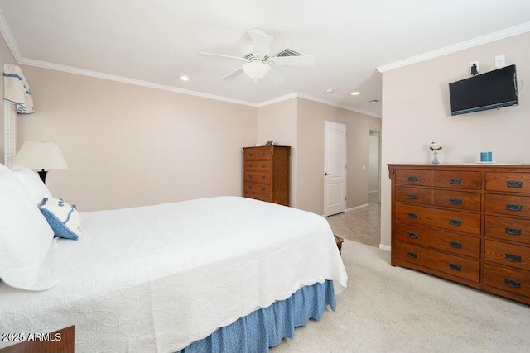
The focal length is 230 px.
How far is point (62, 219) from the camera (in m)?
1.277
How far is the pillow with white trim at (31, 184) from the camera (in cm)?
143.3
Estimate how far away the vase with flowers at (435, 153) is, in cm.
256.4
